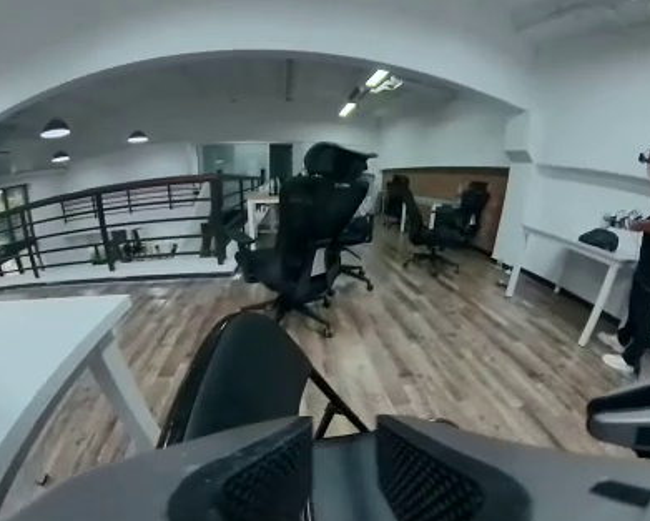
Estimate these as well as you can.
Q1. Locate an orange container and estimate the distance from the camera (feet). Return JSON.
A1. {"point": null, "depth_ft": null}

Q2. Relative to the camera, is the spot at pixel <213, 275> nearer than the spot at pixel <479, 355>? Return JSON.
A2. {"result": false}

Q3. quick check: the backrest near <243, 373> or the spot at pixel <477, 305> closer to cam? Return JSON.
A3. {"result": "backrest near <243, 373>"}

